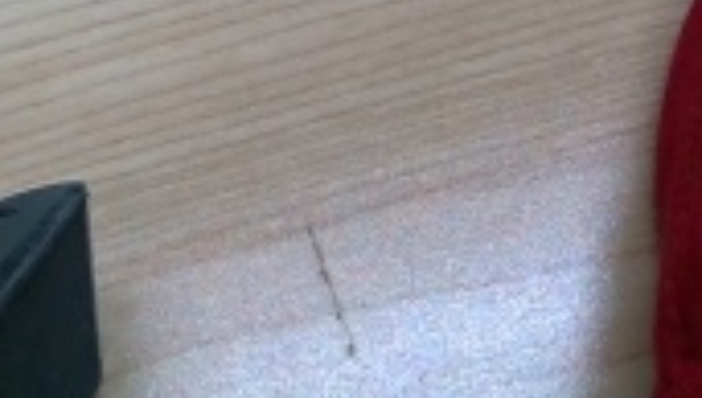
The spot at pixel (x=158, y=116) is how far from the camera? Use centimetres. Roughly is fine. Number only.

12

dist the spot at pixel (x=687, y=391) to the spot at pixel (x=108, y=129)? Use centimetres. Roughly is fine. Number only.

8

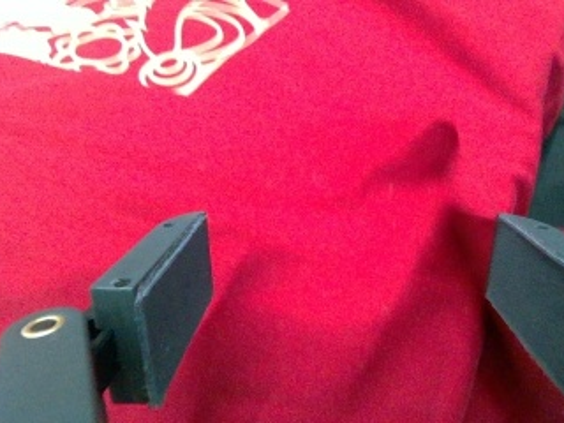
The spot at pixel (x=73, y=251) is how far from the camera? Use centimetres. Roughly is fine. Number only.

11

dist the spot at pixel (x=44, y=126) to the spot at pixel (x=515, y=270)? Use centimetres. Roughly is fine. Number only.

17

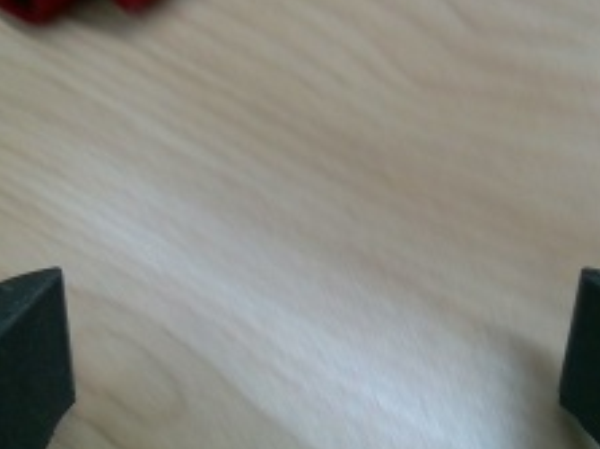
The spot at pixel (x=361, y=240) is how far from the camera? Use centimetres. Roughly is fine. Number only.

13

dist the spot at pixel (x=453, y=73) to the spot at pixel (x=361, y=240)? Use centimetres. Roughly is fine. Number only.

6

